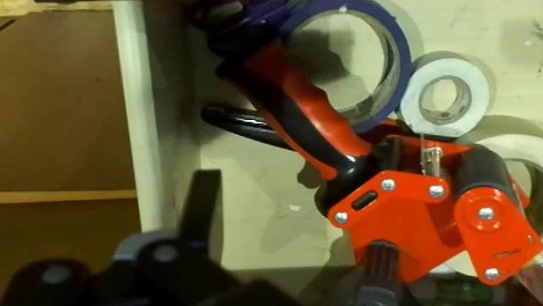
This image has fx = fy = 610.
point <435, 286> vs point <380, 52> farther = point <435, 286>
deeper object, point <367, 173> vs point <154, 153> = point <367, 173>
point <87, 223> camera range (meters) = 0.488
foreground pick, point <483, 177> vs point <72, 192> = point <483, 177>
